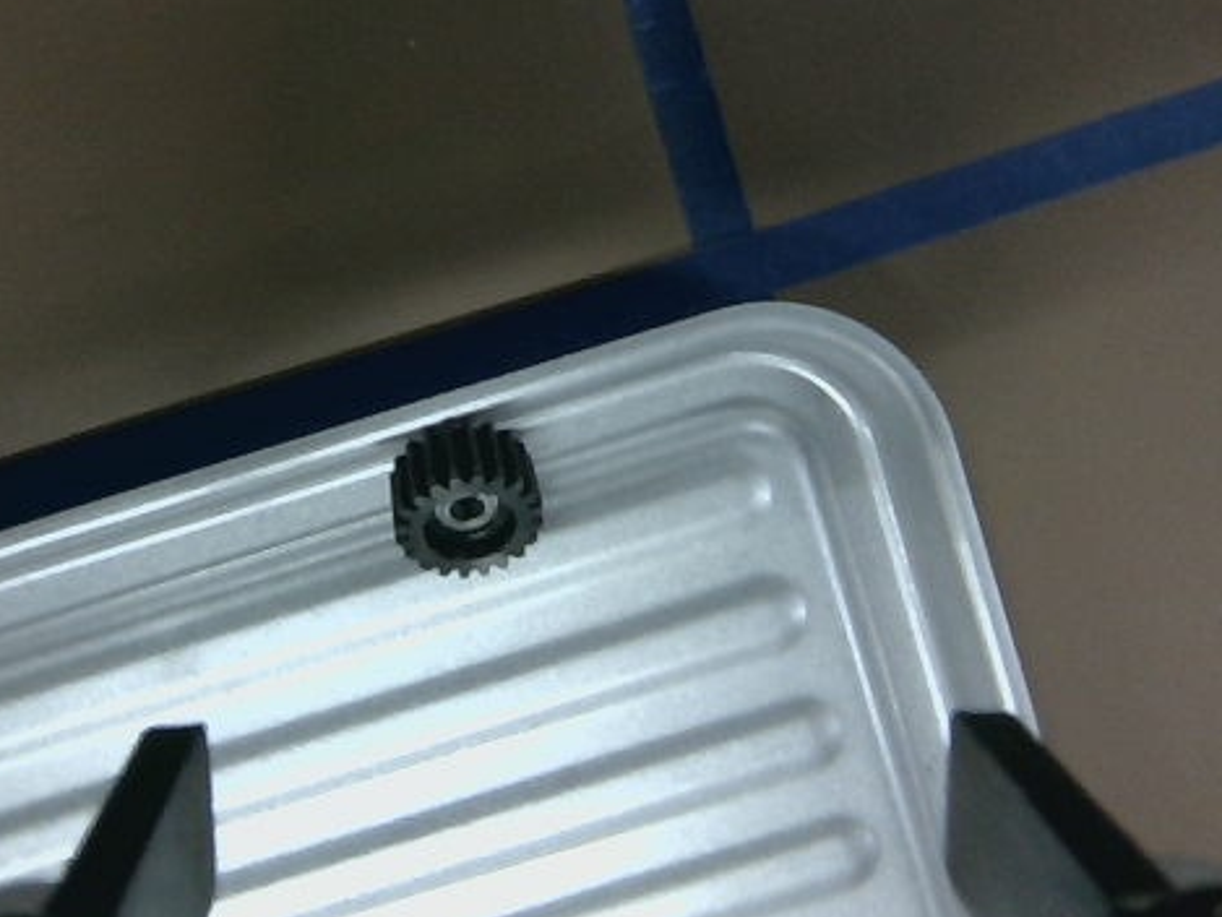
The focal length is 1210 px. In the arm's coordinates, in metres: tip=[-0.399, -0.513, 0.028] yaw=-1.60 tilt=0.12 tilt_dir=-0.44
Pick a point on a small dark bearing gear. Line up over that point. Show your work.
Small dark bearing gear: at (462, 483)
Where the gripper would land: (548, 678)
Error right in the picture: about -0.013 m
Error up in the picture: about 0.034 m
Picture right, in the arm's axes = (cos(yaw), sin(yaw)) = (cos(-1.60), sin(-1.60)) = (-0.029, -1.000)
Picture up, in the arm's axes = (-sin(yaw), cos(yaw)) = (1.000, -0.029)
Move = error right * picture right + error up * picture up = -0.013 * (-0.029, -1.000) + 0.034 * (1.000, -0.029) = (0.034, 0.012) m
Target = tip + move = (-0.399, -0.513) + (0.034, 0.012) = (-0.365, -0.501) m
Length of the move = sqrt(0.034^2 + 0.012^2) = 0.036 m
Already lined up (within 0.02 m)? 0.036 >= 0.02, so no
